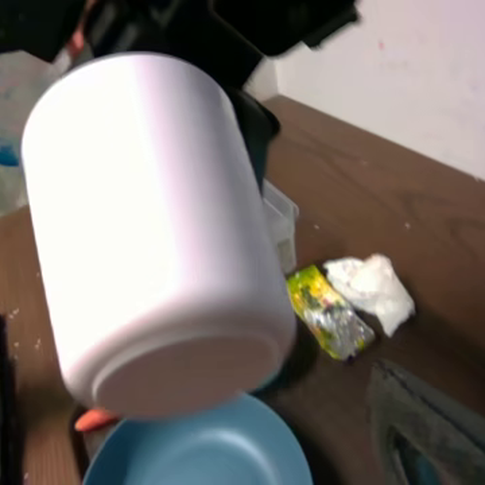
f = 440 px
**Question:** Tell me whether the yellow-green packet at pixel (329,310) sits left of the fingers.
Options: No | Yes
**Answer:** No

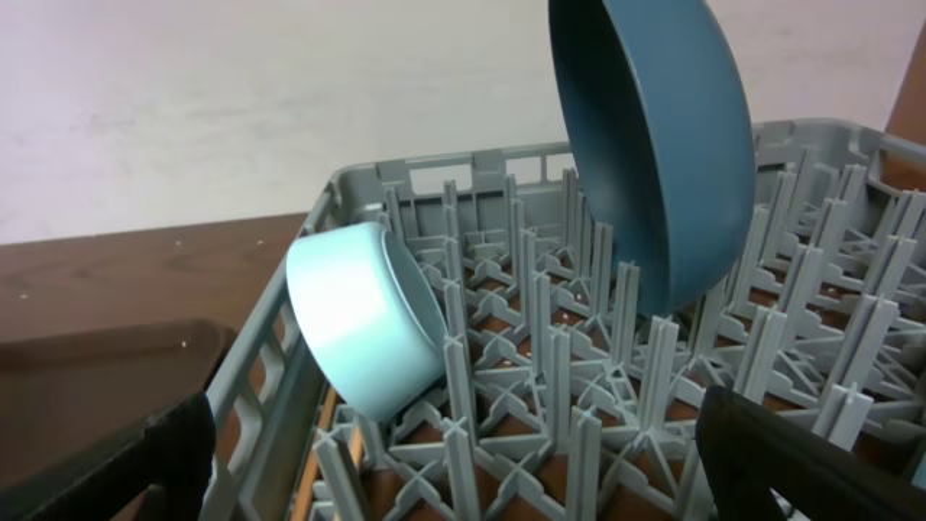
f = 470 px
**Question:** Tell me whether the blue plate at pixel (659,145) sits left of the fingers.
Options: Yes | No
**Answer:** No

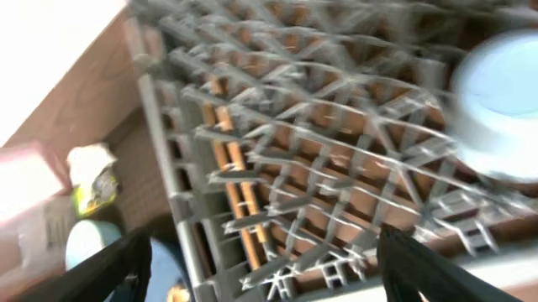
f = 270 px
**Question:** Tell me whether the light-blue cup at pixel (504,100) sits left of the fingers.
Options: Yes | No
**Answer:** No

